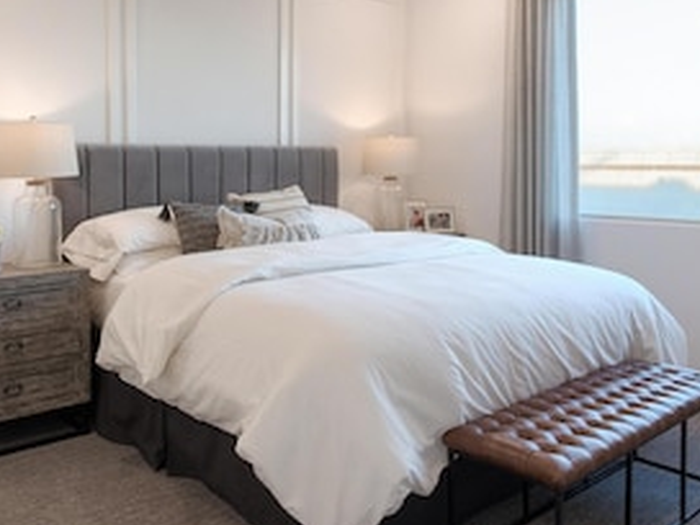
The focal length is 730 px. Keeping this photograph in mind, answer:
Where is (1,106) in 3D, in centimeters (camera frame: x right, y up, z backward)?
(-172, 77, -339)

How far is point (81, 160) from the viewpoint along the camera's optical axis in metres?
3.62

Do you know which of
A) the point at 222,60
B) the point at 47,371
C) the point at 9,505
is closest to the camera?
the point at 9,505

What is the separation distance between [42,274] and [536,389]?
81.1 inches

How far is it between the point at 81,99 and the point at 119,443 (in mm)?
1750

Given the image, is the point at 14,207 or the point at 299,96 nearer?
the point at 14,207

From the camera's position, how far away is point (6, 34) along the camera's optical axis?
3.36 m

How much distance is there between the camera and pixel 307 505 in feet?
7.19

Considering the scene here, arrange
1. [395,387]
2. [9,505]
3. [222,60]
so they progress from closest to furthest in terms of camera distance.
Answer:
[395,387]
[9,505]
[222,60]

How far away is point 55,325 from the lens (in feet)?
10.4

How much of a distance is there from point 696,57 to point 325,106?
225cm

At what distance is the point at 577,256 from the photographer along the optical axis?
179 inches

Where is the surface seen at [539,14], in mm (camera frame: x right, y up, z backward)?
(1156, 1548, -4475)

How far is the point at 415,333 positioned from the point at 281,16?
292 centimetres

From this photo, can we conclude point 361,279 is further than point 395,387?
Yes

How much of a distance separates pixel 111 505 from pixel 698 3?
3.97 metres

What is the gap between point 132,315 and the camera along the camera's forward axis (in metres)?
3.01

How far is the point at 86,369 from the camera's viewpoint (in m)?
3.28

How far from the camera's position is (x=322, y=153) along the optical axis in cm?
483

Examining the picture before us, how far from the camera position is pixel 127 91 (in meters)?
3.84

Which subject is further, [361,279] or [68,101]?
[68,101]

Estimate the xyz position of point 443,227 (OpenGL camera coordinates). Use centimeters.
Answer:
(63, 26, -512)

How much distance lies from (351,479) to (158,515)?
92 cm
